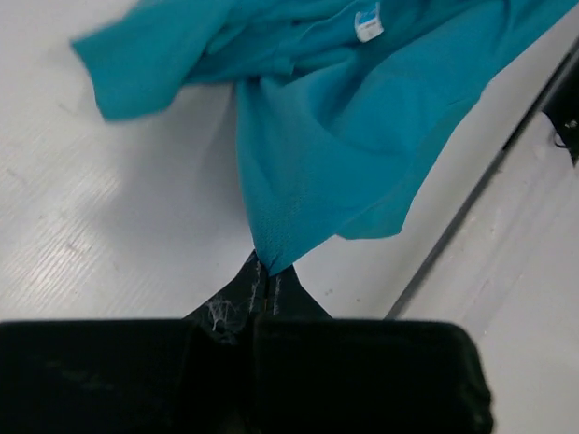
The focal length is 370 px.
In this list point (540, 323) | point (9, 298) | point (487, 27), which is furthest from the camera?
point (540, 323)

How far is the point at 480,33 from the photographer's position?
0.33 m

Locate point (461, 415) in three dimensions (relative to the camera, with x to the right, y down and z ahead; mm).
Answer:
(14, 16, 29)

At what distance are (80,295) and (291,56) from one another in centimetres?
27.4

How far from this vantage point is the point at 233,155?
1.126 feet

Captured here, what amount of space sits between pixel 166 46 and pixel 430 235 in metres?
0.35

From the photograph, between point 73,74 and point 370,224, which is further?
point 370,224

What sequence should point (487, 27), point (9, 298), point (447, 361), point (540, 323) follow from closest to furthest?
point (447, 361)
point (9, 298)
point (487, 27)
point (540, 323)

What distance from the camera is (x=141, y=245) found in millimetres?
319

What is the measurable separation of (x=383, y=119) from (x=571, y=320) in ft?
1.77

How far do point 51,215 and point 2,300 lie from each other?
76 mm

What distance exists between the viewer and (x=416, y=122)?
273mm

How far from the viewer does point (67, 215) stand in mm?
296

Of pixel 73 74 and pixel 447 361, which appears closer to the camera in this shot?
pixel 447 361

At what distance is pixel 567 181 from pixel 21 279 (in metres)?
0.67

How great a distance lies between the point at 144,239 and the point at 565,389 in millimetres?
677

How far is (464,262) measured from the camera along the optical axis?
0.47 meters

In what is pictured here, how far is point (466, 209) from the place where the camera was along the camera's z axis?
462 mm

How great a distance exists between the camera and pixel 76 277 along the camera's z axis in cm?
30.2

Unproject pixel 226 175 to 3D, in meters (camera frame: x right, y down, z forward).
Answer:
(-0.059, -0.039, 0.343)

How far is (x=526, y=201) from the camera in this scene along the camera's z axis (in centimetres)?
49.9

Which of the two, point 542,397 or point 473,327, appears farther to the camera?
point 542,397

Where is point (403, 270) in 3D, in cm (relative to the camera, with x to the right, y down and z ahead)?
(13.5, 6.3, 43.4)
